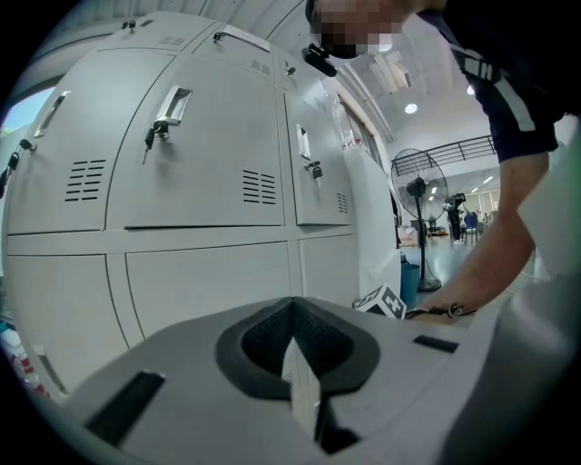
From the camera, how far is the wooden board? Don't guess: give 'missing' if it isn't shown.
missing
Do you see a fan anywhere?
yes
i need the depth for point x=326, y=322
It's roughly 0.072 metres from the lens.
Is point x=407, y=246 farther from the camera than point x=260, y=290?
yes
